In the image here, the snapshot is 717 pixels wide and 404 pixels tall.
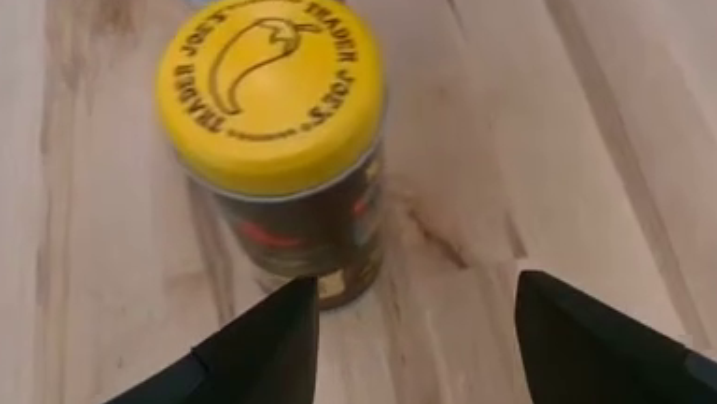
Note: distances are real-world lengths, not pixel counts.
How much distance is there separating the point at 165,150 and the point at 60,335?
0.260 feet

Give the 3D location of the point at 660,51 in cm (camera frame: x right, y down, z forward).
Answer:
(13.0, -6.5, 25.7)

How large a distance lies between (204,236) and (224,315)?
0.104ft

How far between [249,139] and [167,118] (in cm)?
1.9

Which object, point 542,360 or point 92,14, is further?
point 92,14

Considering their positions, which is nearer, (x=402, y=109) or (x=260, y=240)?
(x=260, y=240)

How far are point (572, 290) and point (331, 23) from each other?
0.07 m

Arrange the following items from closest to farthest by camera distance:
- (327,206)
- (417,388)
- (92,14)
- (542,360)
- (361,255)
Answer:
(542,360) → (327,206) → (361,255) → (417,388) → (92,14)

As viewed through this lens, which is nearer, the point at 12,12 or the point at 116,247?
the point at 116,247

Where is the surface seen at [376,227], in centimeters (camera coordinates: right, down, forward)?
(0.5, 0.7, 17.9)

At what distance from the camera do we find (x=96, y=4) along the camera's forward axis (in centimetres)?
27.9

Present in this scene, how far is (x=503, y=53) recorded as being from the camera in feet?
0.85

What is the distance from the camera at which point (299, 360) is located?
85 millimetres

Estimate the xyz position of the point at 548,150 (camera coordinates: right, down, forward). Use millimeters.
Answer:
(75, -20, 239)

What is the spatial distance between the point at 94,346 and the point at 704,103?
25.5 cm

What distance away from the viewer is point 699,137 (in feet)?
0.78

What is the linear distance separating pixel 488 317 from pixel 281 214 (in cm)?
10.7

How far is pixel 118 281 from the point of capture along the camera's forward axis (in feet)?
0.73

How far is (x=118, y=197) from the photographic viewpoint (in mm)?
237

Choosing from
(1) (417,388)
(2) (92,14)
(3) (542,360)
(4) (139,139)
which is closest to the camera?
(3) (542,360)

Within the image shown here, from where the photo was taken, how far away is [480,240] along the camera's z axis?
0.736 feet

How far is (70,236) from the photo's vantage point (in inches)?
9.08

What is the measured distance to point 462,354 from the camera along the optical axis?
0.679 feet
